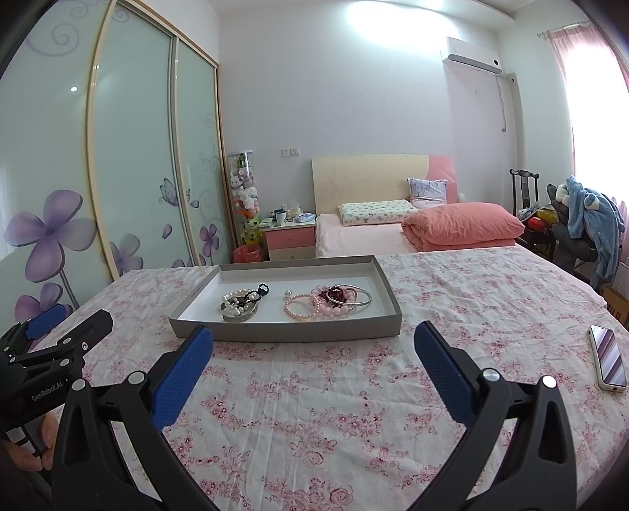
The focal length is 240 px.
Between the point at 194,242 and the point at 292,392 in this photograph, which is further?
the point at 194,242

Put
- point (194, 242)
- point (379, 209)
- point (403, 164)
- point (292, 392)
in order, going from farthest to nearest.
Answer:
point (403, 164)
point (379, 209)
point (194, 242)
point (292, 392)

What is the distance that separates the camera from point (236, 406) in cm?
20.6

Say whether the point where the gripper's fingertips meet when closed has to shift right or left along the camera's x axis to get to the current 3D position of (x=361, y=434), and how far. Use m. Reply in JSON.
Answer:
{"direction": "right", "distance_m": 0.041}

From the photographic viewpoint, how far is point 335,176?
2216 mm

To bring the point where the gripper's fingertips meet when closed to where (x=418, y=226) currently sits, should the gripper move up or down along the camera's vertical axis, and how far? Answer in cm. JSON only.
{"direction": "up", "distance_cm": 20.9}

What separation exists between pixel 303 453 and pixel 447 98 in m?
2.950

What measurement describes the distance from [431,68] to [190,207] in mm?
2752

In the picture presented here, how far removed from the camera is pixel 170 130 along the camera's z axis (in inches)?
51.70

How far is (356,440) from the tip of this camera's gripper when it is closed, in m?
0.133

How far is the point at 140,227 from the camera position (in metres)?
1.095

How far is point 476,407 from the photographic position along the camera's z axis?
0.051 m

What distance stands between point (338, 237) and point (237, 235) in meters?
1.290

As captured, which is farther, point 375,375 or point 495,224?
point 495,224

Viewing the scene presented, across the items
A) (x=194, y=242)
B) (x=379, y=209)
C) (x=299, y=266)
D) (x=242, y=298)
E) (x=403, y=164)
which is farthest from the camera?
(x=403, y=164)

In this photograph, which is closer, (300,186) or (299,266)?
(299,266)

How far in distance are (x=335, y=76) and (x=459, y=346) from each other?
8.271 feet

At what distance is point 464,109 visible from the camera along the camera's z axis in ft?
6.377

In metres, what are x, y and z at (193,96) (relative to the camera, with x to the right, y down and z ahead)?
(-1.014, -1.331, 1.531)

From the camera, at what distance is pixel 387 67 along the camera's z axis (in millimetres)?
1854

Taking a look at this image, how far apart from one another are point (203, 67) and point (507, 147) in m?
3.470

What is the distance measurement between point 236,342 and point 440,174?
98.31 inches

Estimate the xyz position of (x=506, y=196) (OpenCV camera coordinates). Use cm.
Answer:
(239.5, -72.8, 224.6)

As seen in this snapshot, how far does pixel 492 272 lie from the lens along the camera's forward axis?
408 mm

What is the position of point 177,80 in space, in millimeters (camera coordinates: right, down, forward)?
(-1026, -1312, 1243)

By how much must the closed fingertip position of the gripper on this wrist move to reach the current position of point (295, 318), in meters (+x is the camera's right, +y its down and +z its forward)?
(-0.029, 0.057, 0.223)

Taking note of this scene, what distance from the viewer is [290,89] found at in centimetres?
198.2
